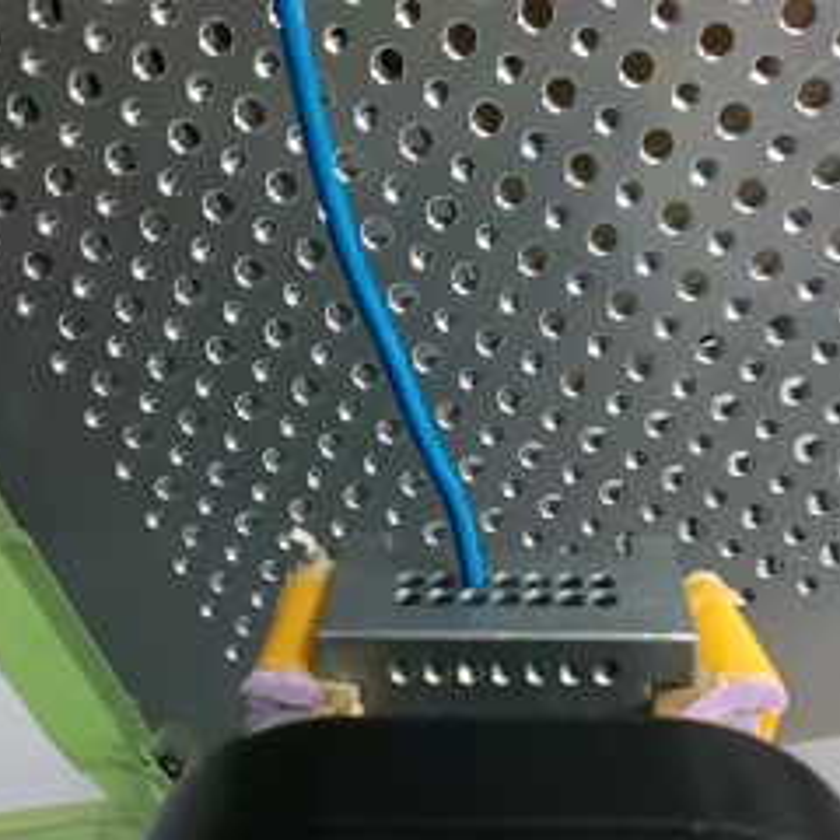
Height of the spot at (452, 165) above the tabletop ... 0 millimetres
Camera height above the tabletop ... 277 millimetres
